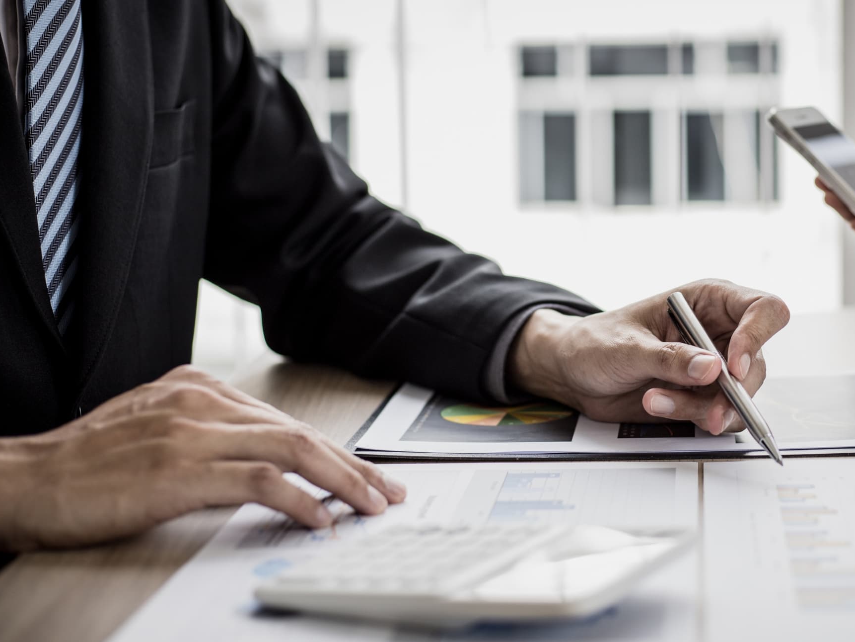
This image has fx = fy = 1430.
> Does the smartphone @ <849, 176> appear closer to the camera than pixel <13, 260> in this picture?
no
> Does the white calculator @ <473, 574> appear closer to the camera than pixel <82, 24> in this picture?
yes
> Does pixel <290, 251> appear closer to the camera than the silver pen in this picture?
no
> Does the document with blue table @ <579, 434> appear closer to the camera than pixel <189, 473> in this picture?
no
